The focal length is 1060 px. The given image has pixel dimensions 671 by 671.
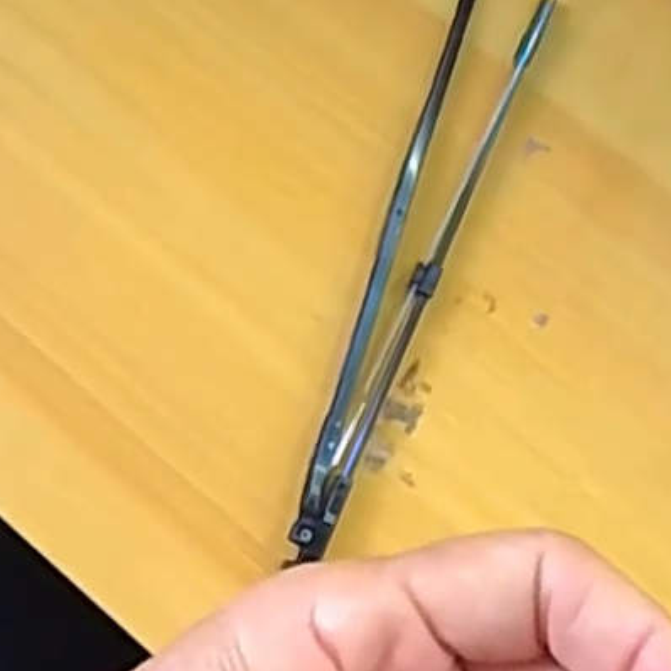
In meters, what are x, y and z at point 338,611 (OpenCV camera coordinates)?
(0.000, 0.046, 0.177)

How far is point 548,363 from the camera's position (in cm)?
28.4

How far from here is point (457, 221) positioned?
28.7 centimetres

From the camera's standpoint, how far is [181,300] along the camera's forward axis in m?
0.285

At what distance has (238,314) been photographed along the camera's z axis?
0.933 feet

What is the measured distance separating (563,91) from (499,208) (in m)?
0.039

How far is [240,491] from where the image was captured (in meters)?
0.274

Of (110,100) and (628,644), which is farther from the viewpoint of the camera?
(110,100)

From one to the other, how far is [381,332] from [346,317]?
11 millimetres

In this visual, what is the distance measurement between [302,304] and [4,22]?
0.380 feet

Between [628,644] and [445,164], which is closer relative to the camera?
[628,644]

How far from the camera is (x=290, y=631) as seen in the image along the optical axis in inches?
6.91

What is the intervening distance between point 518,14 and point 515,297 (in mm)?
82

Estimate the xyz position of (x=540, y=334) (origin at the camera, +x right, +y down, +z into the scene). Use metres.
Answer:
(0.054, 0.000, 0.285)

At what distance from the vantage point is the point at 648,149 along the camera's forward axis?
0.297 m

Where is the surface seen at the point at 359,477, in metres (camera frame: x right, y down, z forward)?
(0.006, 0.037, 0.276)

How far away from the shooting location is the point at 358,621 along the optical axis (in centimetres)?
17.6

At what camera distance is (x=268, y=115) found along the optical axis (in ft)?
0.960

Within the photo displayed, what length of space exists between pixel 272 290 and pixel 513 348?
6.6 centimetres

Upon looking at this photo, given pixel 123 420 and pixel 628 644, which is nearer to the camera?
pixel 628 644

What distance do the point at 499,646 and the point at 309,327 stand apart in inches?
4.85
